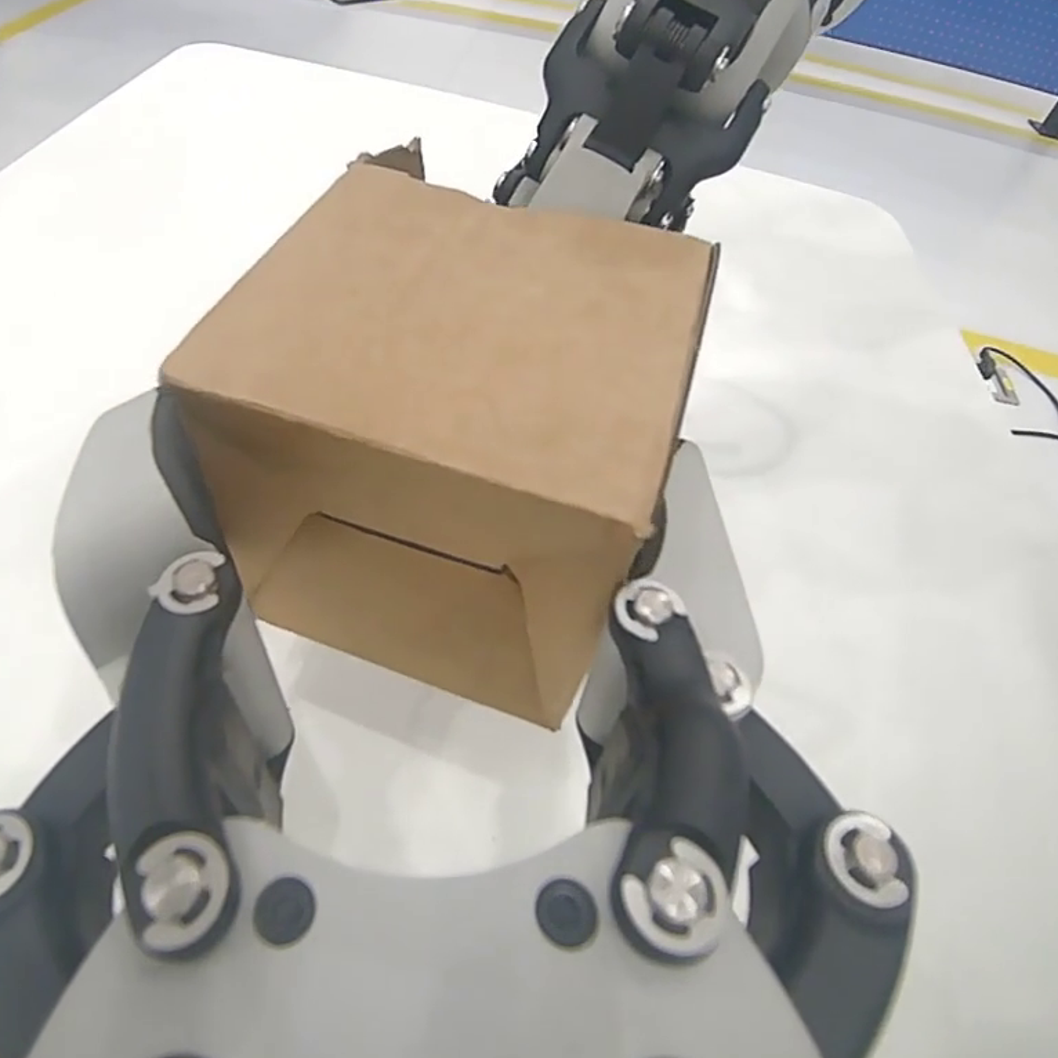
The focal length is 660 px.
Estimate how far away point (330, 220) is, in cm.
12.5
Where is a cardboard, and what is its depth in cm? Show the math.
Position in the image: (434, 402)
Endpoints: (165, 361), (659, 492)
Apparent size = sqrt((659 - 165)^2 + (492 - 361)^2) = 511 px
True size ≈ 7.9 cm
Depth = focal length * true size / apparent size = 660 * 7.9 / 511 = 10.2 cm
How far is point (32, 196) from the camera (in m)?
0.37
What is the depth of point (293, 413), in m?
0.10
